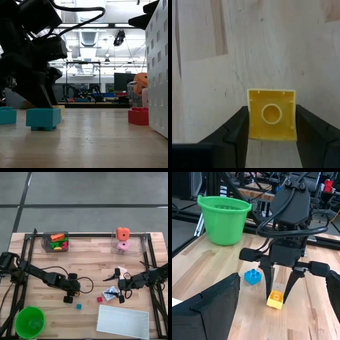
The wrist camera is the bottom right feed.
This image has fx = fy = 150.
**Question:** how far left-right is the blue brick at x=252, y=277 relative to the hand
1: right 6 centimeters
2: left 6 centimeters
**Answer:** 2

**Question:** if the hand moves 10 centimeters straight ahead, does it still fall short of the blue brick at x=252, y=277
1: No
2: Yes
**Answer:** 2

